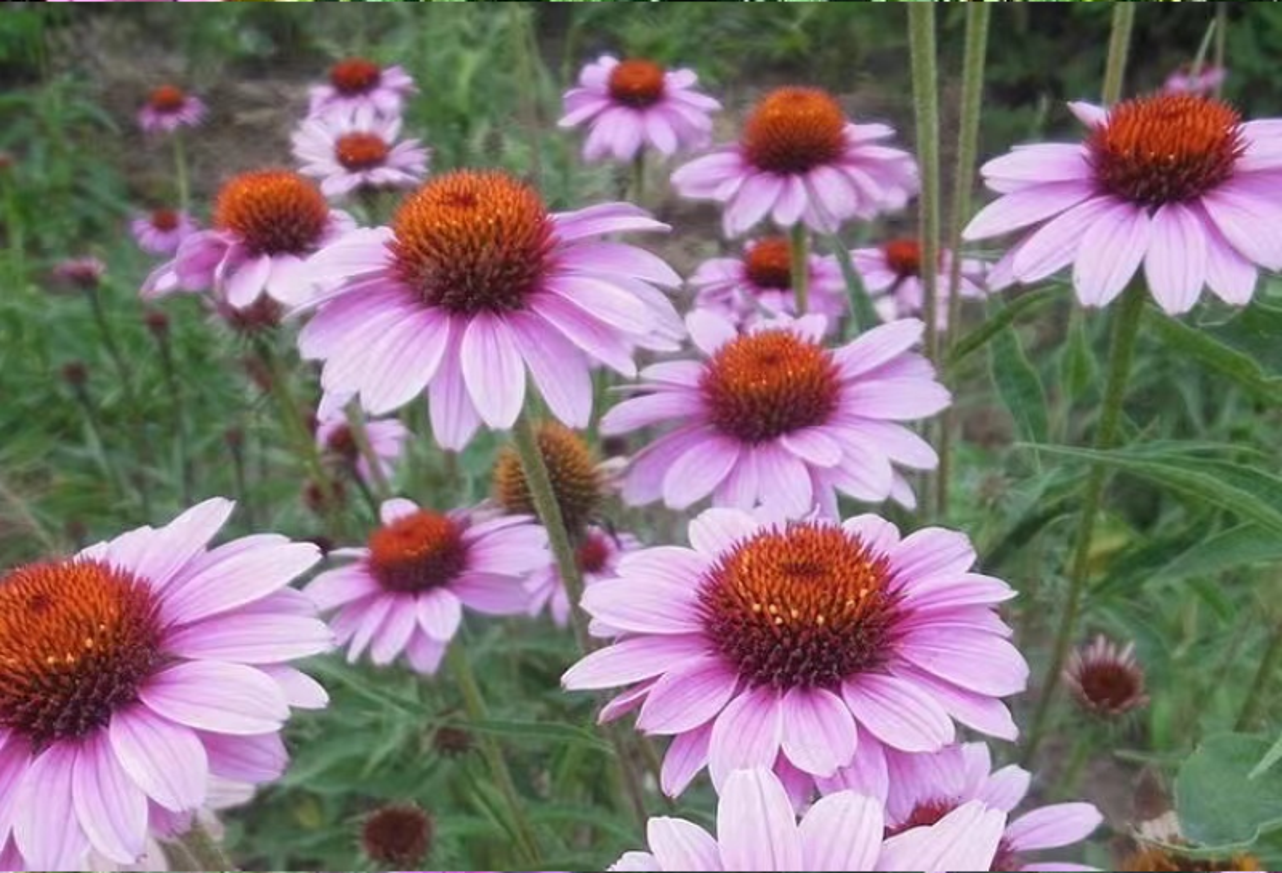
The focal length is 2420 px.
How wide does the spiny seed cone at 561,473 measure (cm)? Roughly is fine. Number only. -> 3
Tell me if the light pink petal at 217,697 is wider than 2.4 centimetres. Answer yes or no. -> no
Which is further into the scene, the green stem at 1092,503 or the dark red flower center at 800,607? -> green stem
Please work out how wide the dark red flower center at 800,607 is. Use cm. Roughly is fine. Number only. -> 4
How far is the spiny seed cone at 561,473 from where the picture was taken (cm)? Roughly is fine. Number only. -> 66
